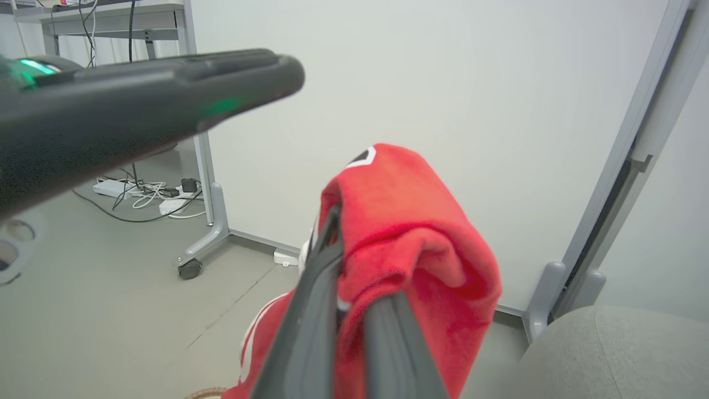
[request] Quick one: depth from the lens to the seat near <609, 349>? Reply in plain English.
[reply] About 29.4 cm from the camera.
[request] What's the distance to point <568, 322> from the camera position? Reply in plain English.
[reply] Maybe 37.1 cm.
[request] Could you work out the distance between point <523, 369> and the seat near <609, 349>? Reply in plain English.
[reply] I get 15.6 cm.
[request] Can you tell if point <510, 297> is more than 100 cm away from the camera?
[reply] no
